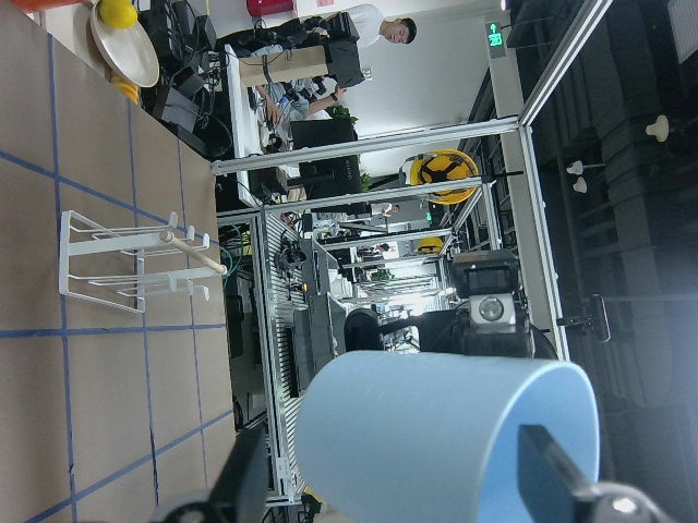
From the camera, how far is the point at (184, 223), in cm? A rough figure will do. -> The camera is 126 centimeters from the point at (184, 223).
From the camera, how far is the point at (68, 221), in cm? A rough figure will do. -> The camera is 79 centimeters from the point at (68, 221).
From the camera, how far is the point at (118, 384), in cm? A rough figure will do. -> The camera is 88 centimeters from the point at (118, 384).
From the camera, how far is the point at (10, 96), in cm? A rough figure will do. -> The camera is 70 centimeters from the point at (10, 96).
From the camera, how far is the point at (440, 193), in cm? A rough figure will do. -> The camera is 212 centimeters from the point at (440, 193).
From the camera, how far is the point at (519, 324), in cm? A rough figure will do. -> The camera is 21 centimeters from the point at (519, 324).
